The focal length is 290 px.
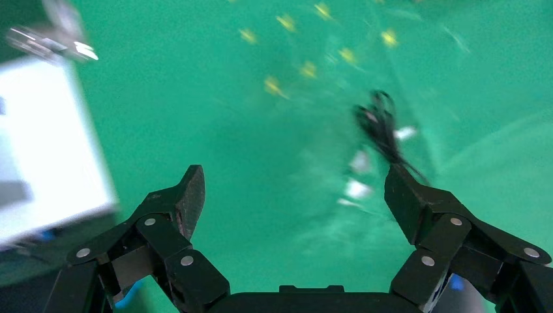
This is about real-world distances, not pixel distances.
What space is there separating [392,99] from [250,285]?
0.25 metres

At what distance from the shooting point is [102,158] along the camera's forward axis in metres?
0.29

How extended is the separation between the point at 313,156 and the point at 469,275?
0.21m

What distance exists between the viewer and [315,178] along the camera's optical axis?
0.30 metres

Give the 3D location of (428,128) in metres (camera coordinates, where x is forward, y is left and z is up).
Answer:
(0.318, -0.169, 0.035)

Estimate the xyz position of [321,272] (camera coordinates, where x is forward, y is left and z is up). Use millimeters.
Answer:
(299, -45, -119)

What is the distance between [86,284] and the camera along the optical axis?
2.90 inches

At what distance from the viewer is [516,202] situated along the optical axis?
12.67 inches

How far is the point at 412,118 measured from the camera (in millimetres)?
317

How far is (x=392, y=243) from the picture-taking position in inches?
12.08

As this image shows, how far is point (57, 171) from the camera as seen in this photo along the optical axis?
0.29 meters

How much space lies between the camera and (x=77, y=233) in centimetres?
29.8

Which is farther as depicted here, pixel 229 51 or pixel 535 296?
pixel 229 51

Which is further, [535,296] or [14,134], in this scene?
[14,134]

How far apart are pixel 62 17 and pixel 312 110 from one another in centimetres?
28.3

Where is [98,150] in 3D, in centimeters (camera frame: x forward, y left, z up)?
(29.5, 18.8, 0.9)

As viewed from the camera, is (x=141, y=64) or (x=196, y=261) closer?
(x=196, y=261)

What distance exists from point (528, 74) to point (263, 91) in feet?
1.02

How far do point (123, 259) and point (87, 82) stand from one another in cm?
27.9

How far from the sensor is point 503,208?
320mm

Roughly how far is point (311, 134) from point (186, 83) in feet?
0.47
